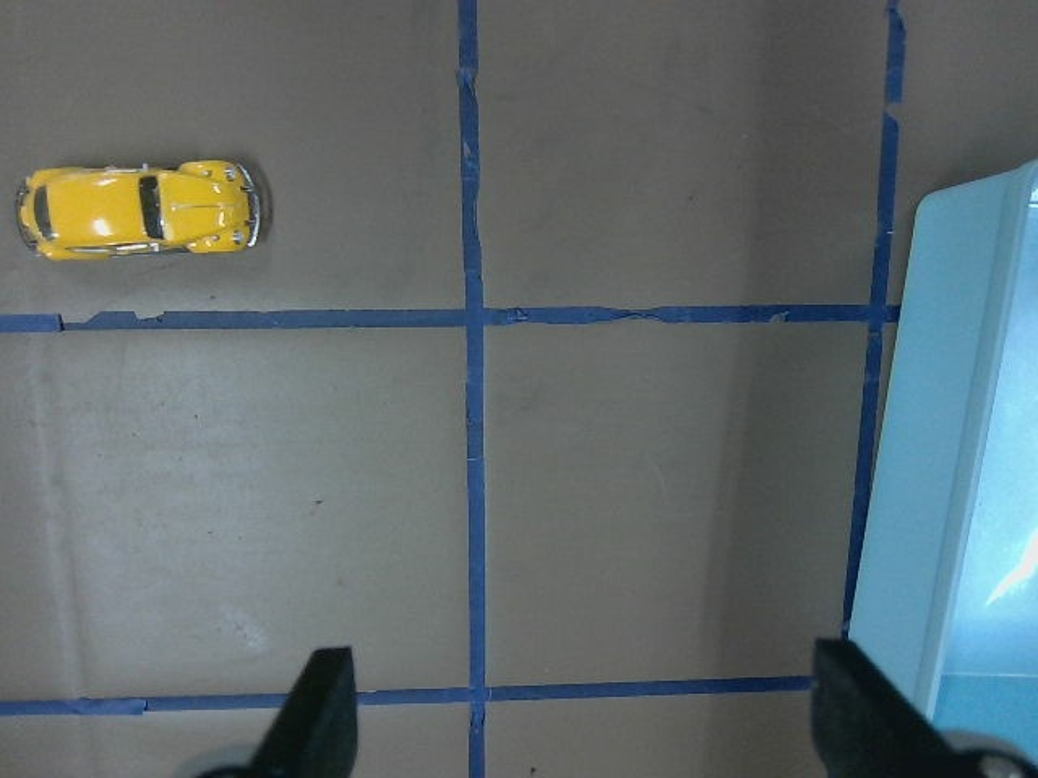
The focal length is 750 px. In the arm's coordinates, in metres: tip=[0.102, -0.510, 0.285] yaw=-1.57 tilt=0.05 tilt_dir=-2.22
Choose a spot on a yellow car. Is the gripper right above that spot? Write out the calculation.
Yellow car: pixel (200, 206)
Where the gripper would land: (523, 427)
Offset right in the picture ≈ -0.169 m
Offset up in the picture ≈ 0.127 m
Picture right, in the arm's axes = (cos(yaw), sin(yaw)) = (cos(-1.57), sin(-1.57)) = (0.001, -1.000)
Picture up, in the arm's axes = (-sin(yaw), cos(yaw)) = (1.000, 0.001)
Move = offset right × picture right + offset up × picture up = -0.169 × (0.001, -1.000) + 0.127 × (1.000, 0.001) = (0.127, 0.169) m
Goal = tip + move = (0.102, -0.510) + (0.127, 0.169) = (0.229, -0.341) m
Distance to move = √(0.127² + 0.169²) = 0.211 m
Lined up (within 0.02 m)? 0.211 ≥ 0.02, so no
